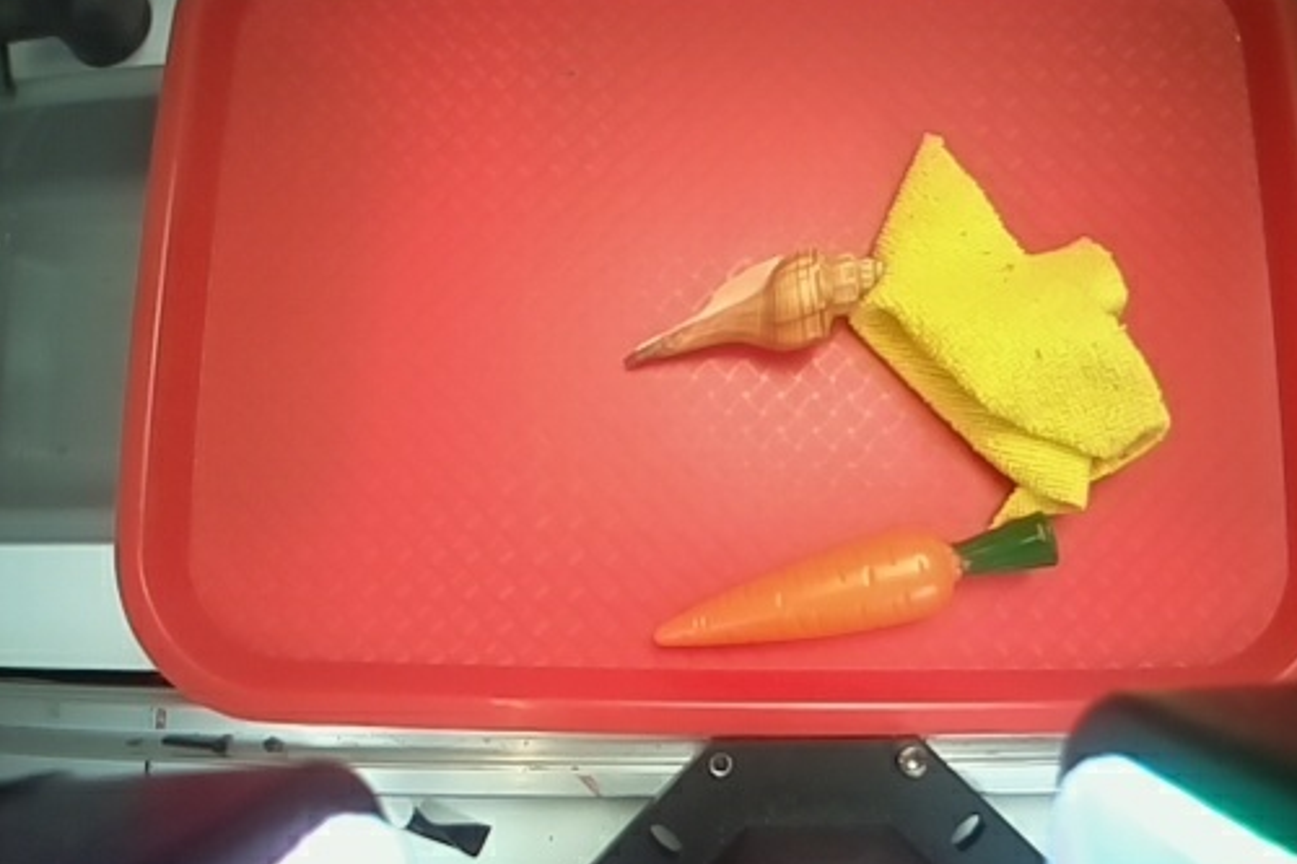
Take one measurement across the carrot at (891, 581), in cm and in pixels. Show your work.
Real size ~ 12.6 cm
Endpoints: (660, 625), (1058, 550)
Size in pixels = sqrt((1058 - 660)**2 + (625 - 550)**2) = 405 px
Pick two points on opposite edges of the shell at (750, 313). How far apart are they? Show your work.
Real size ~ 2.6 cm
Endpoints: (744, 269), (755, 349)
Size in pixels = sqrt((755 - 744)**2 + (349 - 269)**2) = 81 px
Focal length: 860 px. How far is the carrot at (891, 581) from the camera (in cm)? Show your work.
Depth = focal length * real size / size in pixels = 860 * 12.6 / 405 = 26.8 cm
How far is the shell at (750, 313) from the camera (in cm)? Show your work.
Depth = focal length * real size / size in pixels = 860 * 2.6 / 81 = 27.6 cm
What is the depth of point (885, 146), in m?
0.301
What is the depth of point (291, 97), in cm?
29.9
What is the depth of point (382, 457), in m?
0.287
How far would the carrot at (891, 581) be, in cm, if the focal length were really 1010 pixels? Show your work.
Depth = focal length * real size / size in pixels = 1010 * 12.6 / 405 = 31.4 cm
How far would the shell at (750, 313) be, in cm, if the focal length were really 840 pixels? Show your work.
Depth = focal length * real size / size in pixels = 840 * 2.6 / 81 = 27.0 cm
